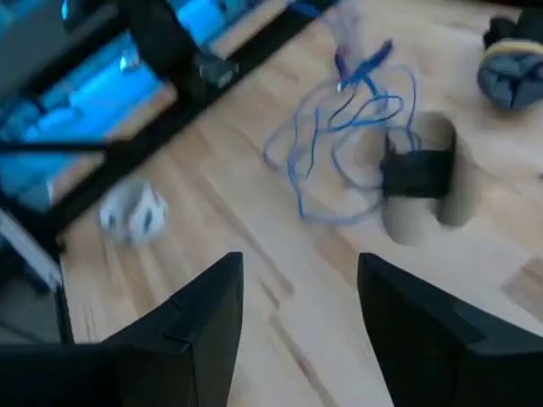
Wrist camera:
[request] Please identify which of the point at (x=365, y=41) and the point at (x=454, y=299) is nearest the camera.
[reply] The point at (x=454, y=299).
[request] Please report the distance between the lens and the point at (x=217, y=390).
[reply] Around 0.075 metres.
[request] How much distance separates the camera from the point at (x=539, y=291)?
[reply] Around 0.291 metres.
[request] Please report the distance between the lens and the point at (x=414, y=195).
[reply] Around 0.387 metres.
